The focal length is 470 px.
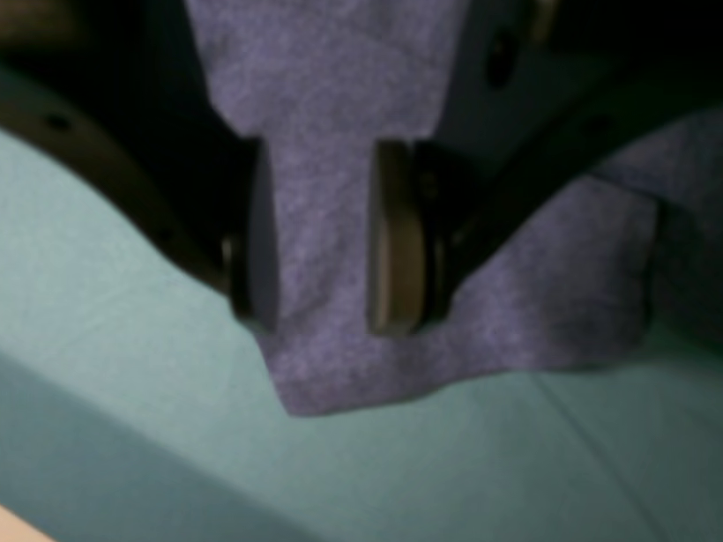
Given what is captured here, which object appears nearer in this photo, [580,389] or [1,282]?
[580,389]

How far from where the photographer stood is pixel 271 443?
235mm

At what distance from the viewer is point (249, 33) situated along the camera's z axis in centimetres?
19.7

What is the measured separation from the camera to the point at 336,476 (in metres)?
0.23

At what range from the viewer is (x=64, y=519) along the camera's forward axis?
0.914ft

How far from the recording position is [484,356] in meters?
0.20

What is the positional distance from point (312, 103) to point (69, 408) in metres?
0.22

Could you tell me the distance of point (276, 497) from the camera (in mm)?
240

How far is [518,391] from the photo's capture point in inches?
7.93

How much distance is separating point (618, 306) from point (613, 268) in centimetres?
1.5

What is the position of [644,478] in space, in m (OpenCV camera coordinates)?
(0.110, 0.081, 0.198)

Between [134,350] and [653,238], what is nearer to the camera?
[653,238]

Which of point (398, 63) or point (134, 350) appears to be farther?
point (134, 350)

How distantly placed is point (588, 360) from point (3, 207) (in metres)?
0.30

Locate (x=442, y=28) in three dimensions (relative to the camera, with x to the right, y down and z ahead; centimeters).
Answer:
(3.1, -9.3, 18.2)

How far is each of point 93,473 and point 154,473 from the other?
0.138 ft

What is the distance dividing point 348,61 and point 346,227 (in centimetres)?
6.9

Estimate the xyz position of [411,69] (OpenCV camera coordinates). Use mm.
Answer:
(20, -81, 187)

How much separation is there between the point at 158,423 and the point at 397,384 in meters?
0.14

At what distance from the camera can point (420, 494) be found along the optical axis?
0.22 metres

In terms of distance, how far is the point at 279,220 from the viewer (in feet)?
0.68
